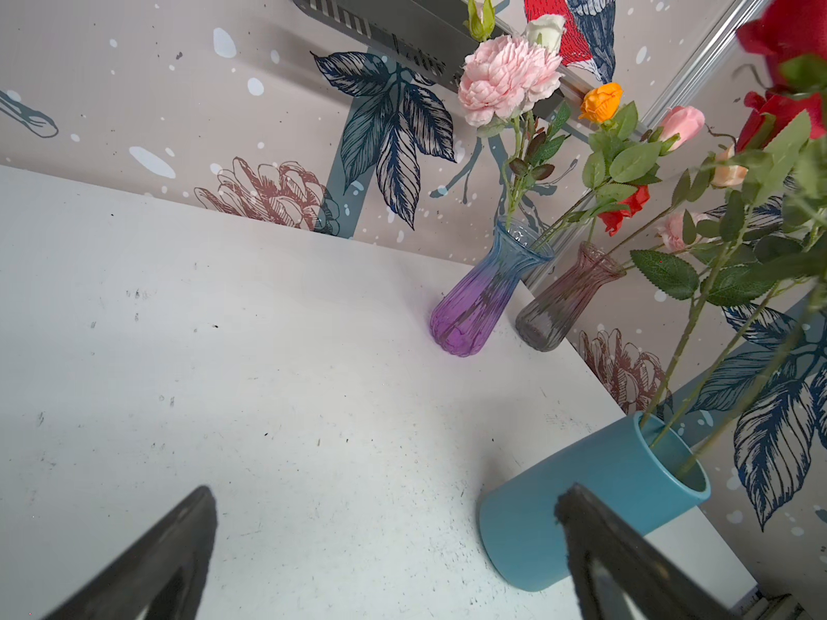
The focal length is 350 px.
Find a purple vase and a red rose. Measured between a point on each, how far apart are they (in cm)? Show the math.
Purple vase: pixel (466, 313), depth ≈ 57.6 cm
Red rose: pixel (611, 218), depth ≈ 54.4 cm
Difference in the image plane ≈ 25.9 cm
Depth difference = 57.6 − 54.4 = 3.2 cm
Distance = √(difference in the image plane² + depth difference²) = √(25.9² + 3.2²) = 26.1 cm
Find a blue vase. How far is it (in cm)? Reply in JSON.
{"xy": [608, 461], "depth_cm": 29.4}
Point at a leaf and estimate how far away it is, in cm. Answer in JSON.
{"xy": [663, 267], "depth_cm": 30.0}
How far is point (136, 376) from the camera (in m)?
0.365
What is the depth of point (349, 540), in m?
0.344
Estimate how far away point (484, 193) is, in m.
0.809
